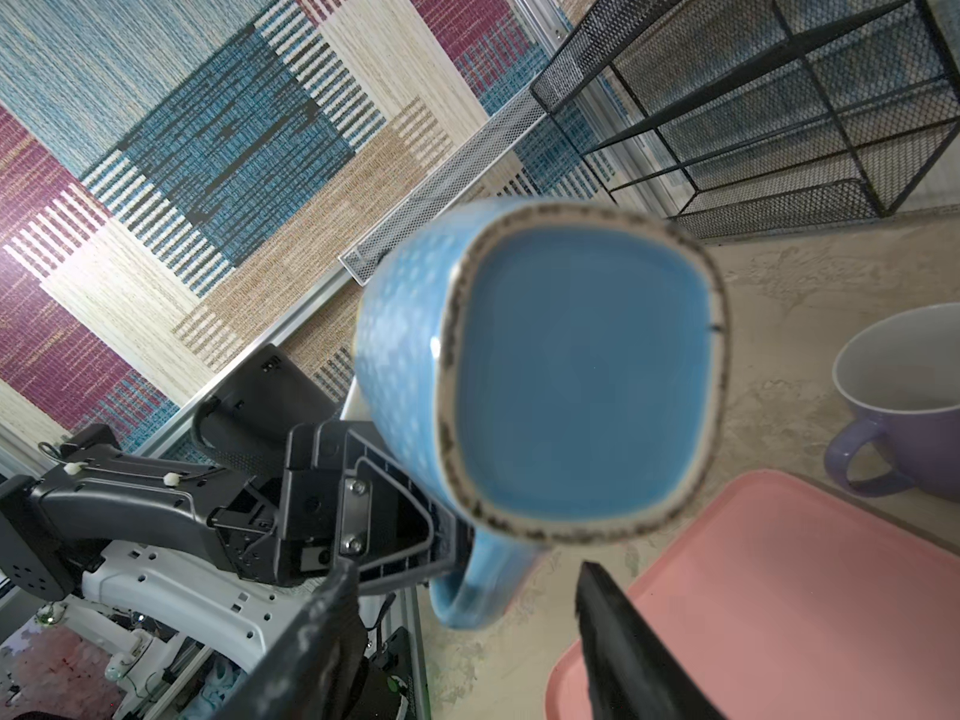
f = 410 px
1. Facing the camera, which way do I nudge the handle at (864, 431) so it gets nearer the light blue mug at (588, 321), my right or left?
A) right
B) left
A) right
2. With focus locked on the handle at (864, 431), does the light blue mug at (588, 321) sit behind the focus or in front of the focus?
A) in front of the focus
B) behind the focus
A) in front of the focus
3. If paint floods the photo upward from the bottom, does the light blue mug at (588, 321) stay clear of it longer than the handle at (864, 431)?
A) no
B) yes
B) yes
